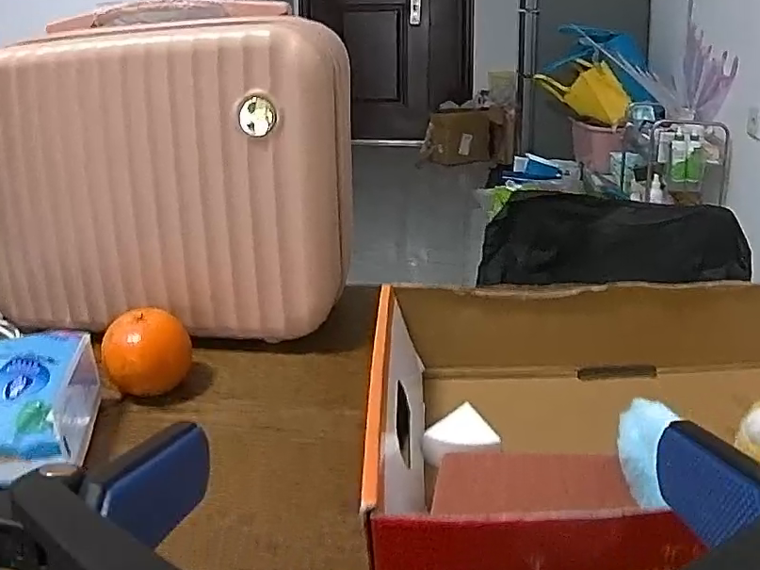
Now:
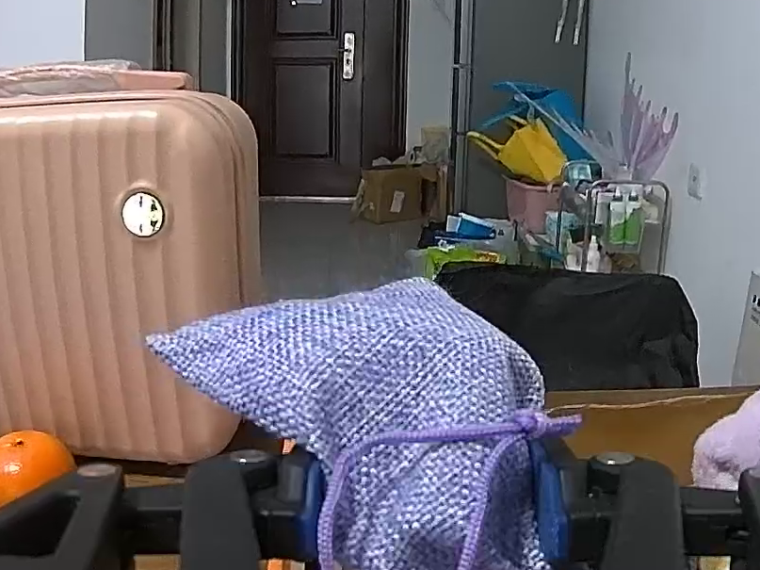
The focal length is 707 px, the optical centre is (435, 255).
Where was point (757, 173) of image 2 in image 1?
out of view
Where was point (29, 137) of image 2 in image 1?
[153, 55]
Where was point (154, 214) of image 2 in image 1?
[267, 116]
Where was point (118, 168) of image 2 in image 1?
[235, 79]
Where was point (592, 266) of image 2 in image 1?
[655, 202]
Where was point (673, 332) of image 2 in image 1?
[729, 261]
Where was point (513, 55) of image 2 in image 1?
out of view
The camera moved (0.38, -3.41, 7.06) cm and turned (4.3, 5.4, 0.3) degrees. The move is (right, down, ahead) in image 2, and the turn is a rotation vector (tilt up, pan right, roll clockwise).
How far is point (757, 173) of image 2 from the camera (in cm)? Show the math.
Same point in image 1: out of view, so can't triangulate
Depth by eye ≈ 145.9 cm
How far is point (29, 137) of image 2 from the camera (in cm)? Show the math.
Same point in image 1: (153, 55)
Lens distortion: too large to triangulate
Depth by eye ≈ 35.1 cm
